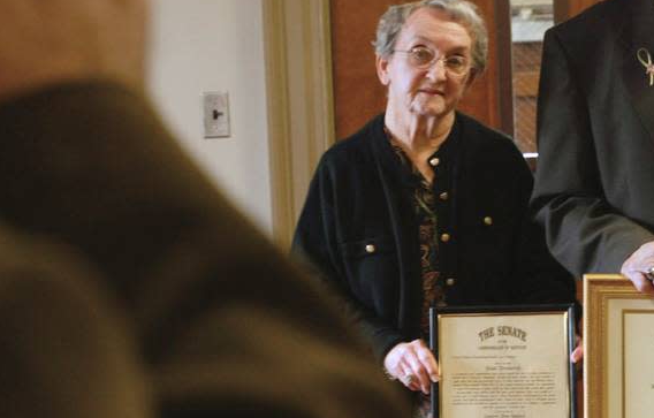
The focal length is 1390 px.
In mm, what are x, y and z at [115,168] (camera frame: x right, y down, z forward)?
(-43, -8, 280)

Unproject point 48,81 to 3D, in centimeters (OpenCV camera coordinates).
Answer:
(-6, -3, 28)

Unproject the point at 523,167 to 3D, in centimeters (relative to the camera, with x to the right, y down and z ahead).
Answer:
(35, -8, 252)

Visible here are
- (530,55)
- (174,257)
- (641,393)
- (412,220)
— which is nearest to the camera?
(174,257)

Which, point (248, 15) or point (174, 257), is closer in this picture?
point (174, 257)

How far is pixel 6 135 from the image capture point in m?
0.27

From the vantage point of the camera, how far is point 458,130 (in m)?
2.51

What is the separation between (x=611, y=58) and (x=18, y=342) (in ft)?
7.54

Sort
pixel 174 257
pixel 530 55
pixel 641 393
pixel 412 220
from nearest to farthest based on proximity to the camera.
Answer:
pixel 174 257 → pixel 641 393 → pixel 412 220 → pixel 530 55

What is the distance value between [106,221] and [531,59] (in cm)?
331

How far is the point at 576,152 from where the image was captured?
2417 millimetres

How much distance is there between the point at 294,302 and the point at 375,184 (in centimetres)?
218

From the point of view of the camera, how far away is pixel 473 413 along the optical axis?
6.82 ft

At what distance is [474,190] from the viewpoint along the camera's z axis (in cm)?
244

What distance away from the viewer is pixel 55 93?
0.92ft

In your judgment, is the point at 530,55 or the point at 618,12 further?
the point at 530,55

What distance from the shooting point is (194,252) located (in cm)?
28

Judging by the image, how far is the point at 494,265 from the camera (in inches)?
95.1

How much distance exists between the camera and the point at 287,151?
3585 mm

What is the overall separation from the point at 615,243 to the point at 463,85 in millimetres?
476

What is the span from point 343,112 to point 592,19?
1188 millimetres

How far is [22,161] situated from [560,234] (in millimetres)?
2111

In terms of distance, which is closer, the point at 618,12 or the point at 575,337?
the point at 575,337
